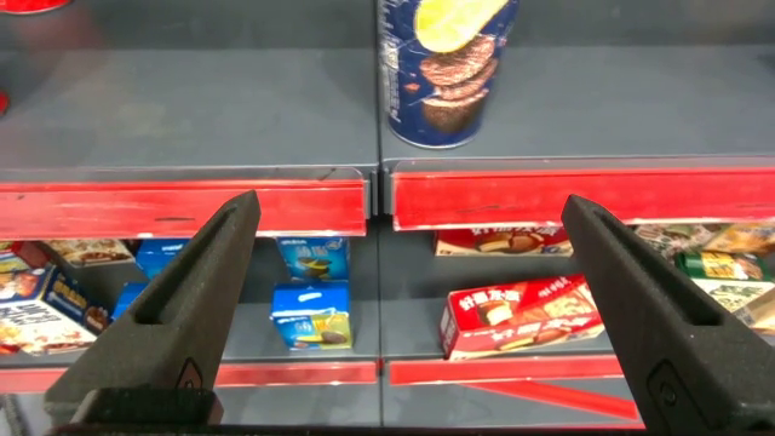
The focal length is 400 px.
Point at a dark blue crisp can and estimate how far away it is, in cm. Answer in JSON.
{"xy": [442, 35], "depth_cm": 20.1}
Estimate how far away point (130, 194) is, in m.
0.252
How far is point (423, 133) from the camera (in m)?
0.251
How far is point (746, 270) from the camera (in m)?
0.463
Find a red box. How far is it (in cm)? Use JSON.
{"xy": [504, 319], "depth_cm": 47.3}
